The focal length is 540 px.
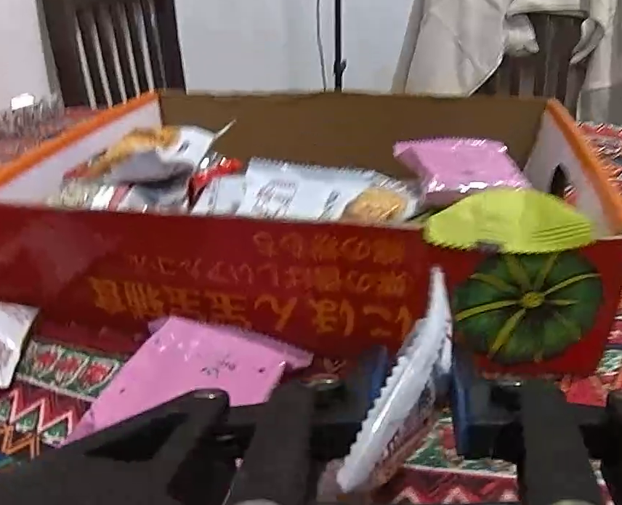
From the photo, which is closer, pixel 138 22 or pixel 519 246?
pixel 519 246

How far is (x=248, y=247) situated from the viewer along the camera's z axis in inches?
8.38

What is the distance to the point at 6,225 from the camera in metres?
0.25

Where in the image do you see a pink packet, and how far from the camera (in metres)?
(191, 373), 0.203 metres

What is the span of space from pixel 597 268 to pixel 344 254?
0.315ft

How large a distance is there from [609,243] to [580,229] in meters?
0.01

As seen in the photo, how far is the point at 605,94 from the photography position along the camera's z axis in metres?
0.94

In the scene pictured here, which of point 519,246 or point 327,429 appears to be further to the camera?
point 519,246

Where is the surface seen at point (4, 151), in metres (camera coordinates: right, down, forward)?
(-0.388, -0.117, 0.587)

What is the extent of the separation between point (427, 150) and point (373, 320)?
15.5 centimetres

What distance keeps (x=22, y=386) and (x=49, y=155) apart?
0.16 m

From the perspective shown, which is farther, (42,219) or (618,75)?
(618,75)

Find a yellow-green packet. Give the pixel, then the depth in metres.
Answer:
(511,221), 0.182 metres

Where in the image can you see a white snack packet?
[409, 395]

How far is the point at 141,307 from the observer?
0.25 m

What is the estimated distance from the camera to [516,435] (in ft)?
0.27

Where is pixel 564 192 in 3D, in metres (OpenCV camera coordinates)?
(0.144, -0.034, 0.283)

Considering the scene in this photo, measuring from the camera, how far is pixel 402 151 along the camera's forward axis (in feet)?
1.14

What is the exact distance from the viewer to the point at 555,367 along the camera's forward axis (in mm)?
209

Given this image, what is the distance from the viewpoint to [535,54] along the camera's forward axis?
3.284ft
